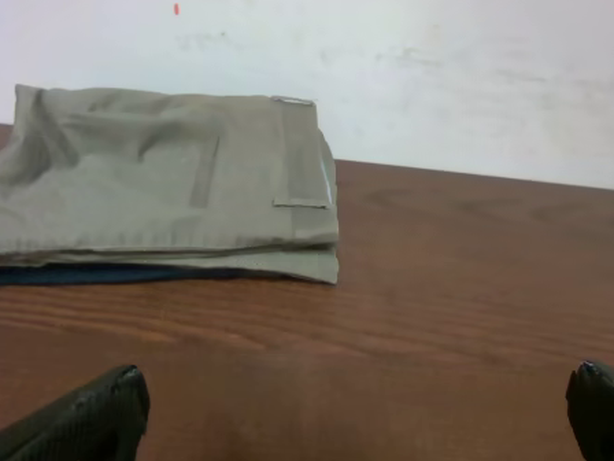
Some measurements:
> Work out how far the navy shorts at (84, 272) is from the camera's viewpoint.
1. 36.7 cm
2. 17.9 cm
1. 36.7 cm
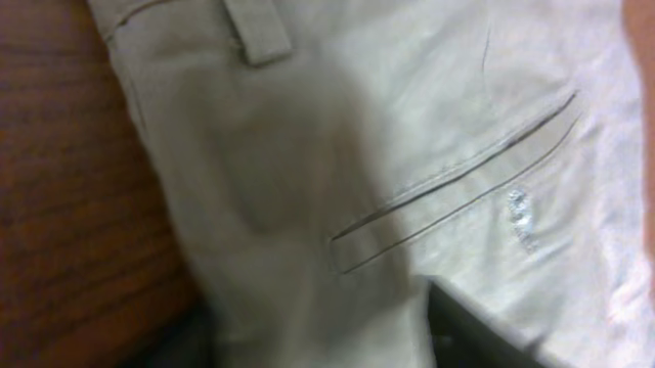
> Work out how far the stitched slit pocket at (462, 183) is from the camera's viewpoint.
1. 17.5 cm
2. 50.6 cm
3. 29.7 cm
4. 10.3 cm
4. 10.3 cm
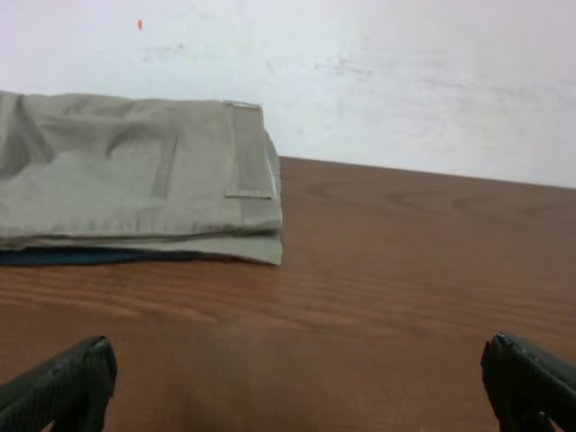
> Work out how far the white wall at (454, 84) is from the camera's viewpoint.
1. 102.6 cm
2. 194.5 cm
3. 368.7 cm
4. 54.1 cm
4. 54.1 cm
